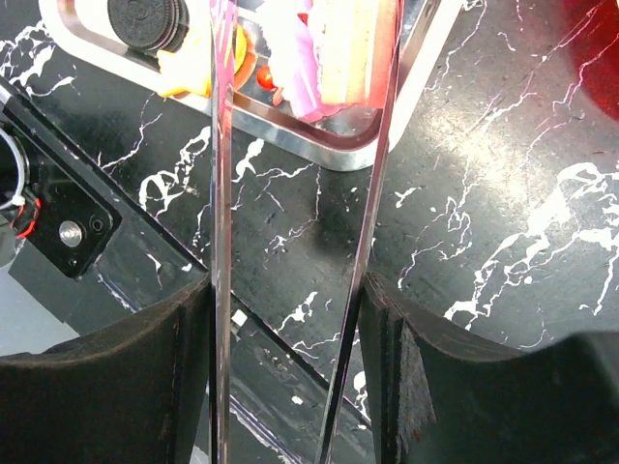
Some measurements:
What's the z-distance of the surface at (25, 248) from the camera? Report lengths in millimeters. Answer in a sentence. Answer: Measured from the camera, the surface at (25, 248) is 309 millimeters away.
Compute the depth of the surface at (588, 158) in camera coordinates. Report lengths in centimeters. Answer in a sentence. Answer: The surface at (588, 158) lies at roughly 21.2 centimeters from the camera.
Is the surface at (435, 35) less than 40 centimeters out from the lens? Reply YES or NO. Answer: YES
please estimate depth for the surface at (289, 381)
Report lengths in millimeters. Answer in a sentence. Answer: The distance from the camera to the surface at (289, 381) is 282 millimeters.
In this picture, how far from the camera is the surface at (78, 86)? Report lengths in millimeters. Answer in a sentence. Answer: The surface at (78, 86) is at a depth of 271 millimeters.
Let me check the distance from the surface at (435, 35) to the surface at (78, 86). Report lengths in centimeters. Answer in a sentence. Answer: Going straight from the surface at (435, 35) to the surface at (78, 86) covers 24.4 centimeters.
